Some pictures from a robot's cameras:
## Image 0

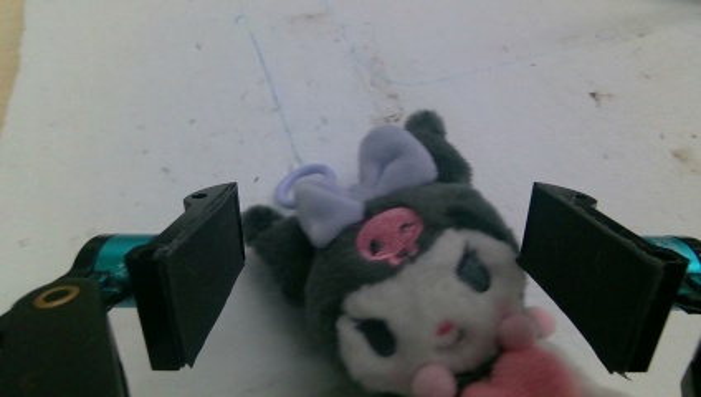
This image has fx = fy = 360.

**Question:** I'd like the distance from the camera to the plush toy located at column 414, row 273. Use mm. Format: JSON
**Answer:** {"answer_mm": 91}

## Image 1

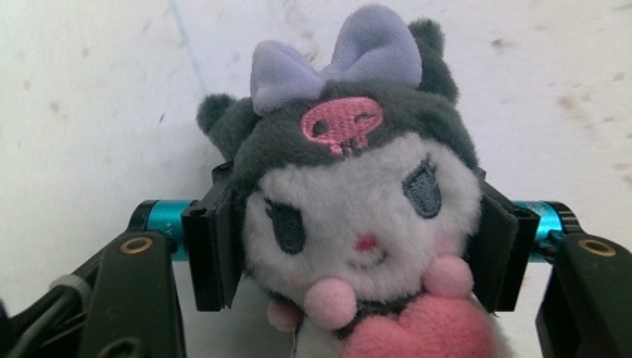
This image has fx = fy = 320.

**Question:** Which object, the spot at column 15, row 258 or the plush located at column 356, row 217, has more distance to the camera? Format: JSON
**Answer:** {"answer": "spot at column 15, row 258"}

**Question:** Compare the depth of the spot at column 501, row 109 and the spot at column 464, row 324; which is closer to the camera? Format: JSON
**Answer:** {"answer": "spot at column 464, row 324"}

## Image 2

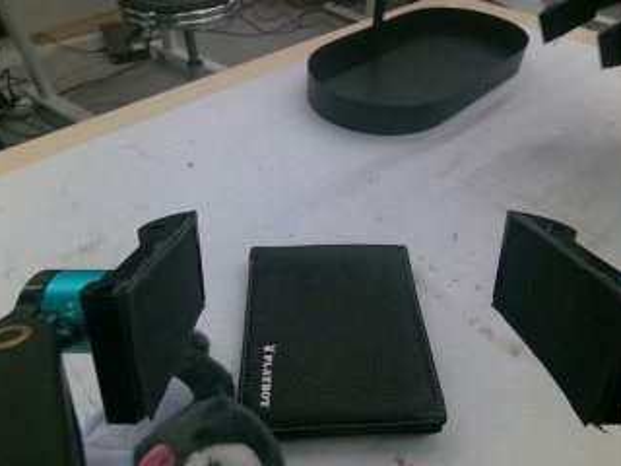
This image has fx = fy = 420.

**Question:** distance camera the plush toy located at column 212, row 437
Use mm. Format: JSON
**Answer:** {"answer_mm": 145}

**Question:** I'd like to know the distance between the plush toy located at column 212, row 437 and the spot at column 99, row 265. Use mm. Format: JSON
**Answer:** {"answer_mm": 168}

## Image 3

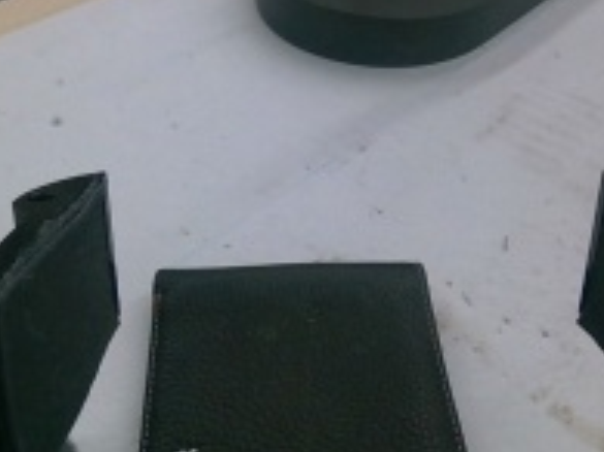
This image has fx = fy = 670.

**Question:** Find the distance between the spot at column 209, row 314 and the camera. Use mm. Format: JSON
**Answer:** {"answer_mm": 230}

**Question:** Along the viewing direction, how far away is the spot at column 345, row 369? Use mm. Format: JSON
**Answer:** {"answer_mm": 216}

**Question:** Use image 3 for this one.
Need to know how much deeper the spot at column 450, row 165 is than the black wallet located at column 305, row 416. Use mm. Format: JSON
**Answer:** {"answer_mm": 106}

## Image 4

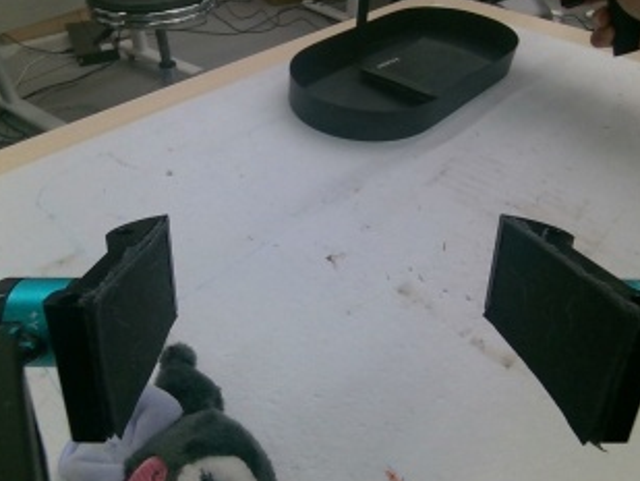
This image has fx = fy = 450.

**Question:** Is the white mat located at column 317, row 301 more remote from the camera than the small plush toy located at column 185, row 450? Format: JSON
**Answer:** {"answer": true}

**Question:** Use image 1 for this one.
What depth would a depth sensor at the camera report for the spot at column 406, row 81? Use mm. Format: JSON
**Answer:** {"answer_mm": 84}

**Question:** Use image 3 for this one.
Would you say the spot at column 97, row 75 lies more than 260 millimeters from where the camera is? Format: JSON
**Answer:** {"answer": true}

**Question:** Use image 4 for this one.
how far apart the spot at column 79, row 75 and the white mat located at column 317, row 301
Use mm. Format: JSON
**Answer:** {"answer_mm": 1923}

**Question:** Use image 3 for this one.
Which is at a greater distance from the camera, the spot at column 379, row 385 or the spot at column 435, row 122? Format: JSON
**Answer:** {"answer": "spot at column 435, row 122"}

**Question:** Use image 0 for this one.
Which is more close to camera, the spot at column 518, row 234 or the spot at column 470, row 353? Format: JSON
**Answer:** {"answer": "spot at column 470, row 353"}

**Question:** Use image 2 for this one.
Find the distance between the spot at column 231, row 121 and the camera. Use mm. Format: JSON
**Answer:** {"answer_mm": 400}

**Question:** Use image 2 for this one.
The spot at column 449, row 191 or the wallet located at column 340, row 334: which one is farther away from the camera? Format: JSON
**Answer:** {"answer": "spot at column 449, row 191"}

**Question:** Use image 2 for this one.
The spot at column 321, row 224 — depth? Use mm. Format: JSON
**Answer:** {"answer_mm": 300}

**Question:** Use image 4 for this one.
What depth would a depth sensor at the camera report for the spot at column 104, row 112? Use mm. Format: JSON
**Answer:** {"answer_mm": 421}

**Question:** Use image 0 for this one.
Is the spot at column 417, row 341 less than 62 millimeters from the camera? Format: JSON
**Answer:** {"answer": false}

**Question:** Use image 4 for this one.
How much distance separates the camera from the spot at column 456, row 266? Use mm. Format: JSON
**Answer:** {"answer_mm": 296}

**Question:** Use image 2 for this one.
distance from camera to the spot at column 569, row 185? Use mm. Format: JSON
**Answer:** {"answer_mm": 336}

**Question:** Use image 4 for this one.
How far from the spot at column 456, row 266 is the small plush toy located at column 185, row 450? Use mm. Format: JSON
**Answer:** {"answer_mm": 206}

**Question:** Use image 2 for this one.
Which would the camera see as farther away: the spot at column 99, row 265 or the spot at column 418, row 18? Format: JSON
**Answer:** {"answer": "spot at column 418, row 18"}

